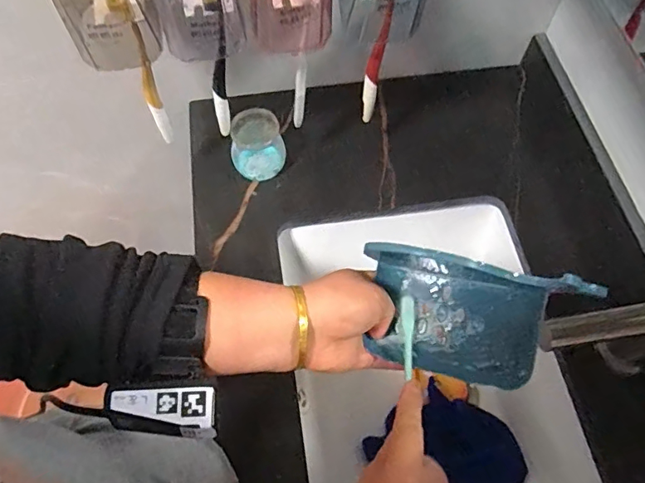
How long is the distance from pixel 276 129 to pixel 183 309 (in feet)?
0.971

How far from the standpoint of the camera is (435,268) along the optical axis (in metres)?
0.402

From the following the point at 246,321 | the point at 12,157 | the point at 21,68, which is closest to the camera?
the point at 246,321

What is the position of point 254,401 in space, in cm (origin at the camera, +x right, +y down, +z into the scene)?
(-6.9, 16.1, 50.8)

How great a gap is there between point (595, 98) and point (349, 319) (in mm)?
485

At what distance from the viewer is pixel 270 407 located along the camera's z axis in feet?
1.661

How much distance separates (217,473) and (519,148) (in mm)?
512

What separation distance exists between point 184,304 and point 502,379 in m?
0.225

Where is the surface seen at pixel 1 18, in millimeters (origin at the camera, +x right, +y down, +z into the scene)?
(-344, -238, 523)

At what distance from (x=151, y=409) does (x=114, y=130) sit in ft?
1.659

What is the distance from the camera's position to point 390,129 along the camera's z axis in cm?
63.8

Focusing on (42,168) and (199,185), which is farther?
(42,168)

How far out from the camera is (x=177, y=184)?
2.564 feet

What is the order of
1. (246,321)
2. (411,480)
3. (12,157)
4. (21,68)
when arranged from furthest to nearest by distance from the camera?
1. (12,157)
2. (21,68)
3. (246,321)
4. (411,480)

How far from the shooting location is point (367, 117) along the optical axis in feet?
1.849

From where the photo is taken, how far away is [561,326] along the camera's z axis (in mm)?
406

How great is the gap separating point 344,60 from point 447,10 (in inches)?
5.27

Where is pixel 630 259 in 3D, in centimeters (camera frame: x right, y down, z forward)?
(36.5, 2.1, 60.9)

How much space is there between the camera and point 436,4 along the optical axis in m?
0.590

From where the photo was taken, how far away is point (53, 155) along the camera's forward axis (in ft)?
2.276

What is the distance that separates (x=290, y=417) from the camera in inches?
19.77

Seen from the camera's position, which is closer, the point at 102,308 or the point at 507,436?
the point at 102,308
